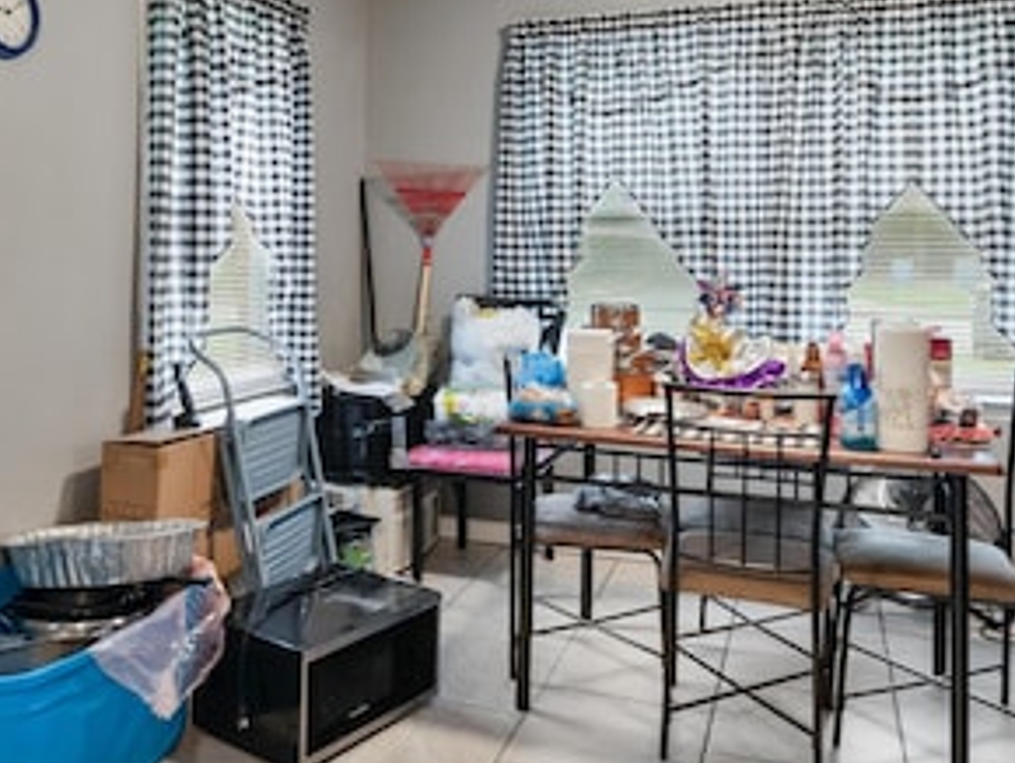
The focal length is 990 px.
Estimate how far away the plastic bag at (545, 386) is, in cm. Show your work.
Opposite edges: (541, 349), (541, 422)
True span: about 19.5 cm
Span in pixels = 422 - 349 = 73 px
Distance from the camera = focal length * true span / span in pixels = 990 * 19.5 / 73 = 264.5 cm
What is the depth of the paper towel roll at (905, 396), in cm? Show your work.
Opposite edges: (900, 322), (903, 454)
True span: about 30.3 cm
Span in pixels = sqrt((903 - 900)^2 + (454 - 322)^2) = 132 px
Distance from the camera = focal length * true span / span in pixels = 990 * 30.3 / 132 = 227.2 cm
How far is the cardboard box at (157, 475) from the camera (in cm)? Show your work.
Opposite edges: (98, 473), (218, 473)
True span: about 32.4 cm
Span in pixels = 218 - 98 = 120 px
Distance from the camera = focal length * true span / span in pixels = 990 * 32.4 / 120 = 267.3 cm
